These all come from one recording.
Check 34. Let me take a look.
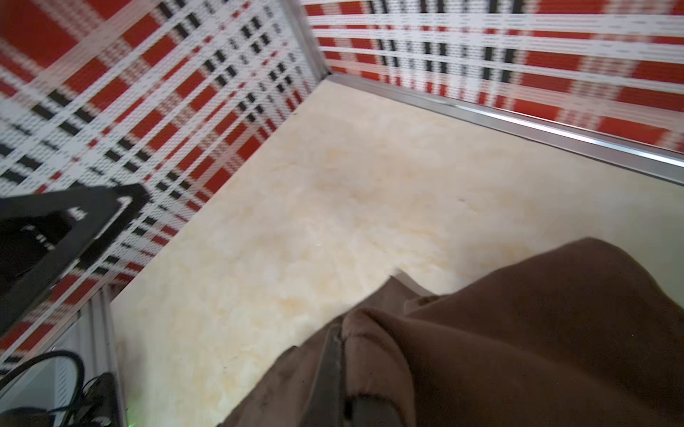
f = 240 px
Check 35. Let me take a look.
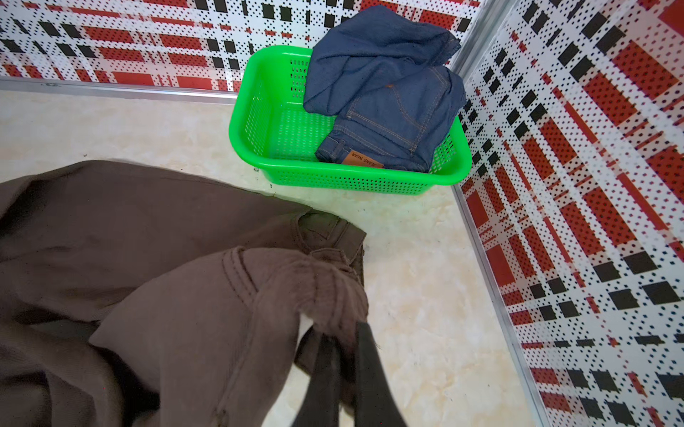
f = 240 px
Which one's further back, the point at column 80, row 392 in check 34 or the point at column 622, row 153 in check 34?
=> point at column 80, row 392 in check 34
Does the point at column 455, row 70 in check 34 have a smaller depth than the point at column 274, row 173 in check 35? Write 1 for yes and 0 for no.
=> 0
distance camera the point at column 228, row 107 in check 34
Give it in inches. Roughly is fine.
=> 23
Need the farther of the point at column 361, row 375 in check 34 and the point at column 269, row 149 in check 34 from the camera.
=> point at column 269, row 149 in check 34
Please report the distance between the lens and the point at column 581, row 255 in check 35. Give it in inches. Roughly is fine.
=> 13
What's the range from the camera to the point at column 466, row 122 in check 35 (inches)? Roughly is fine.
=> 21
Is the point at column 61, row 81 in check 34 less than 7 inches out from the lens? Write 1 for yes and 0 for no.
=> 0
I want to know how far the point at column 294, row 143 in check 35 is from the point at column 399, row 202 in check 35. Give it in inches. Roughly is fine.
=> 9
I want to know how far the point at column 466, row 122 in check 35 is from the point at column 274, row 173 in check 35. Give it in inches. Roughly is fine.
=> 17
